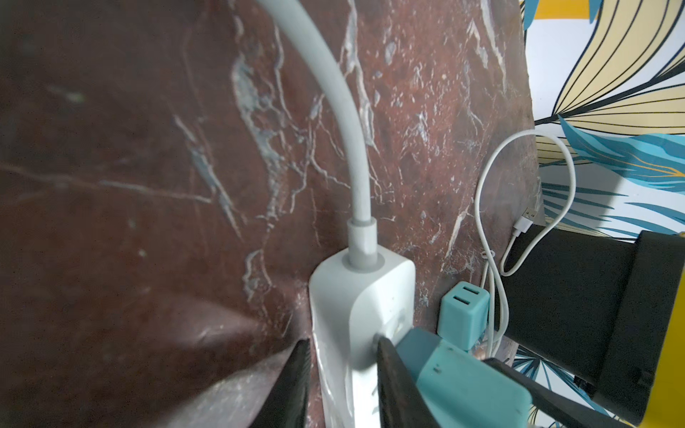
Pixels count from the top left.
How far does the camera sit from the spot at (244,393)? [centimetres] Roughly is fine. Around 9 centimetres.
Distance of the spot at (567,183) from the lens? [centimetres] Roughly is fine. Approximately 41 centimetres.
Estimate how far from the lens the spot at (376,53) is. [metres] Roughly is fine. That's 0.10 metres.
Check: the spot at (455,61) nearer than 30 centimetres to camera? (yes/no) yes
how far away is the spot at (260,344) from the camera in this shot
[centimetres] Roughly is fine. About 9 centimetres from the camera.
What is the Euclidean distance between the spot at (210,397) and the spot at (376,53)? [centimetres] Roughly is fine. Roughly 13 centimetres in a straight line.
